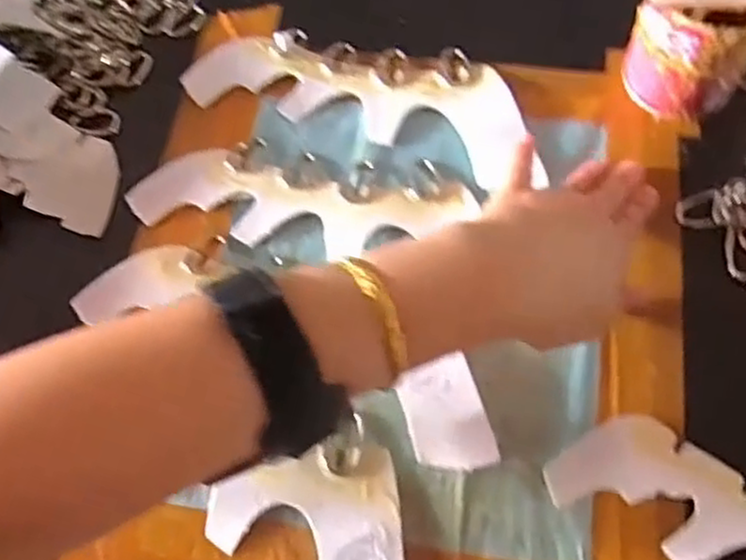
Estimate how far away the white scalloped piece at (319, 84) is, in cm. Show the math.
Endpoints: (198, 58), (514, 151)
Physical size ≈ 20.0 cm
Apparent size = √((514 − 198)² + (151 − 58)²) = 329 px
Focal length ≈ 750 px
Distance from the camera = focal length × physical size ÷ apparent size = 750 × 20.0 ÷ 329 = 45.6 cm
